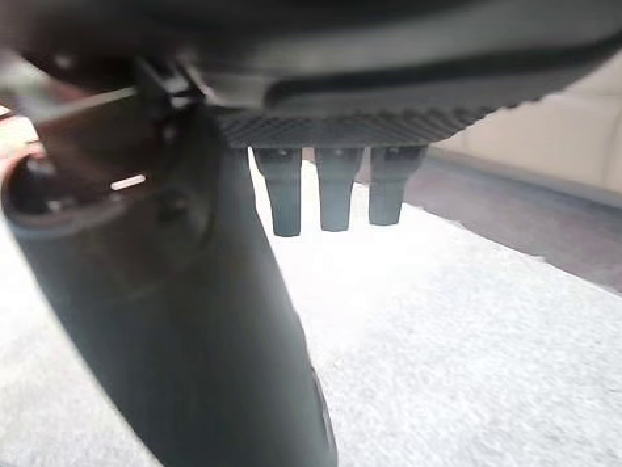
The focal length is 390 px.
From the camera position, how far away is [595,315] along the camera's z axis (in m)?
0.506

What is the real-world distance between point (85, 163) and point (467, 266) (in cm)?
64.8

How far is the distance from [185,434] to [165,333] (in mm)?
22

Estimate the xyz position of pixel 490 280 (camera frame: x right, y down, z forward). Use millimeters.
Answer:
(269, 71, 602)

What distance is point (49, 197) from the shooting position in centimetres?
5.4

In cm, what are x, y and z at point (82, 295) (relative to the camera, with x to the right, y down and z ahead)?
(-3.2, 0.9, 5.4)

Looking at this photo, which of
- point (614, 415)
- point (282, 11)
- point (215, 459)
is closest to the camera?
point (282, 11)

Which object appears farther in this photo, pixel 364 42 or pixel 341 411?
pixel 341 411

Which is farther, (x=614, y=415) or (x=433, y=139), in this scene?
(x=614, y=415)

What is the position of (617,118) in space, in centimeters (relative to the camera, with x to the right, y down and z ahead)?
(40.2, -15.0, 54.1)

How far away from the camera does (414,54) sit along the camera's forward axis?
52 millimetres

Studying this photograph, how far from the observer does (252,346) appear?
6.7 cm

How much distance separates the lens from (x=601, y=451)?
0.379 metres

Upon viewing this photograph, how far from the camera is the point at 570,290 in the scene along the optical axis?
1.800 ft

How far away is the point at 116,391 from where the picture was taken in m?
0.062

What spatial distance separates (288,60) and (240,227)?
25 mm

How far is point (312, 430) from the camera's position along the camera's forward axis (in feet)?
0.272

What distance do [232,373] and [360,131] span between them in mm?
48

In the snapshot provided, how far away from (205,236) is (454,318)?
558 millimetres

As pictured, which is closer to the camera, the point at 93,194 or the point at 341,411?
the point at 93,194

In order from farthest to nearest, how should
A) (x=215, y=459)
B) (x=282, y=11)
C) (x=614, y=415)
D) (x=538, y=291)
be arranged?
(x=538, y=291) → (x=614, y=415) → (x=215, y=459) → (x=282, y=11)

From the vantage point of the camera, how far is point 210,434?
0.226 ft

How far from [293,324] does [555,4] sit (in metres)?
0.061
